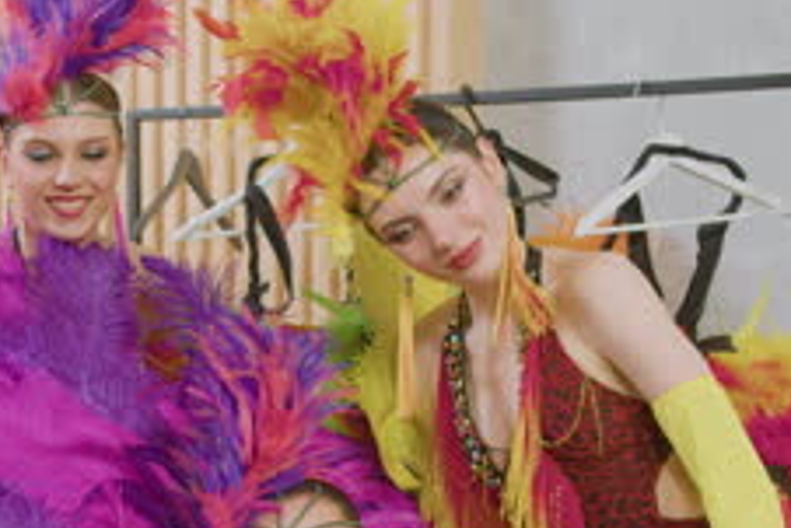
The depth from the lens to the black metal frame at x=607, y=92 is 3.3 meters.
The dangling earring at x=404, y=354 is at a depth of 3.0 meters.
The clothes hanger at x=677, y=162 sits 3.4 meters from the camera.
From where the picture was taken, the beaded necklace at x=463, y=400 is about 3.0 meters away.
